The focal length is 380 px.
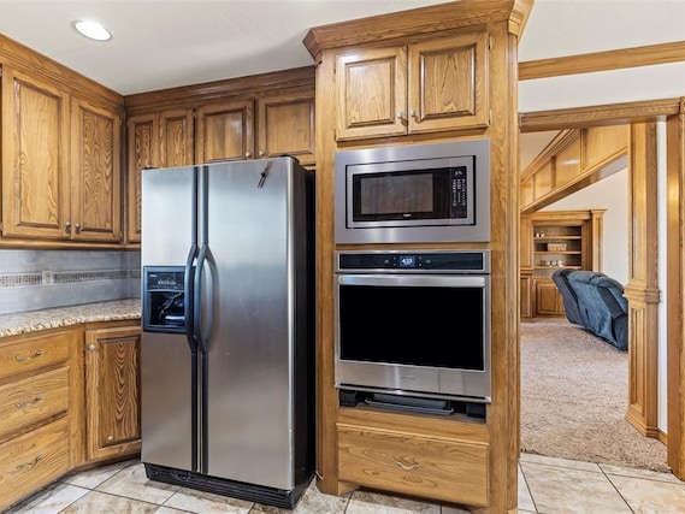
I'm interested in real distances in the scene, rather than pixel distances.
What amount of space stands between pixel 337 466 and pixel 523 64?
8.28ft

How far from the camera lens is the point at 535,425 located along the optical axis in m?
2.81

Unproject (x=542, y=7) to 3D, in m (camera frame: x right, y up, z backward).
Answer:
(0.94, 1.17, -1.77)

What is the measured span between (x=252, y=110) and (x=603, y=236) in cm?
795

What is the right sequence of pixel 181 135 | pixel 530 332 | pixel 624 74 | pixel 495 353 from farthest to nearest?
pixel 530 332
pixel 181 135
pixel 624 74
pixel 495 353

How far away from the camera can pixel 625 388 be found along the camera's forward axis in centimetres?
361

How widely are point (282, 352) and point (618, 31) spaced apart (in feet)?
7.89

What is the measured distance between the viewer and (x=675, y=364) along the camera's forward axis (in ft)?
6.97

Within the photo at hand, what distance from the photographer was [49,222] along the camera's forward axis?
91.6 inches

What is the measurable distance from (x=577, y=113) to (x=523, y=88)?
0.35 metres

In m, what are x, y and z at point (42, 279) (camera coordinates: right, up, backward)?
(-2.02, -0.15, -2.56)

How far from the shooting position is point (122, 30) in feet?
6.48

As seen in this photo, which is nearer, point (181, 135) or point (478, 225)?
point (478, 225)

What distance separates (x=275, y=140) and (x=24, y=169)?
1.45 meters

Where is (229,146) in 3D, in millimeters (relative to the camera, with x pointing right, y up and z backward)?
(-772, 756, -2578)

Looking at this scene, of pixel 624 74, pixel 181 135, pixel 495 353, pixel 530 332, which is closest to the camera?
pixel 495 353

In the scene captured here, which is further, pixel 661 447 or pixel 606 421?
pixel 606 421

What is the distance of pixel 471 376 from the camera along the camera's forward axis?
1748mm

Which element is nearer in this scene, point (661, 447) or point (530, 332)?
point (661, 447)

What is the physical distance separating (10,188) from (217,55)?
4.52ft

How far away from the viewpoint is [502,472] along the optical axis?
1718mm

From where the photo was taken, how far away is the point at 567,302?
6.48 metres

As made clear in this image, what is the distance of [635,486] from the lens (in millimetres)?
2040
